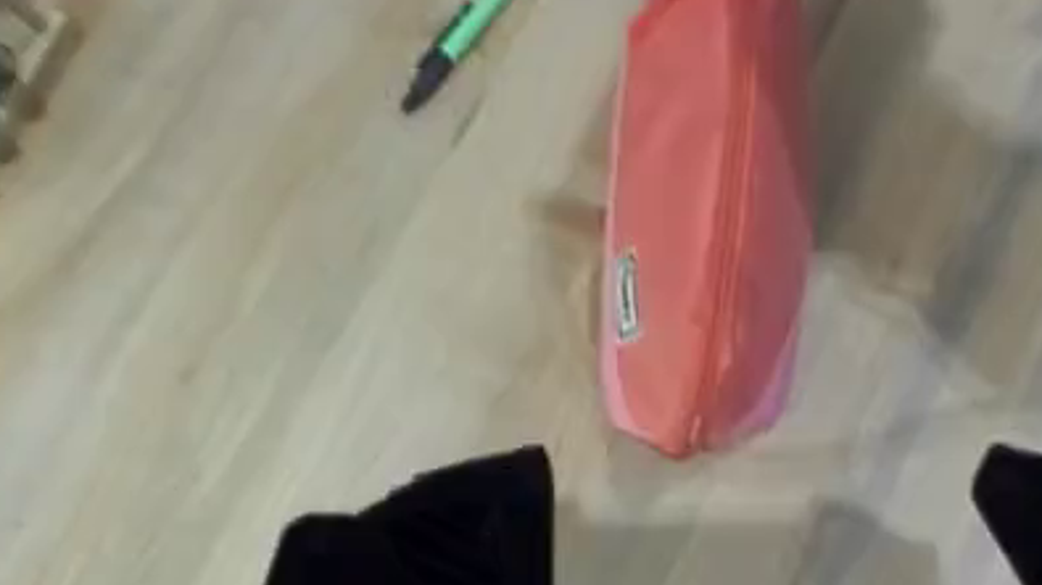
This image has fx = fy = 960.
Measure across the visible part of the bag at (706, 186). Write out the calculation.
Actual size ≈ 8.2 cm
Endpoints: (613, 180), (808, 193)
Size in pixels = √((808 - 613)² + (193 - 180)²) = 195 px
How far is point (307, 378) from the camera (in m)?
0.441
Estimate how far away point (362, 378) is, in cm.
43.9
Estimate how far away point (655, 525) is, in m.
0.414
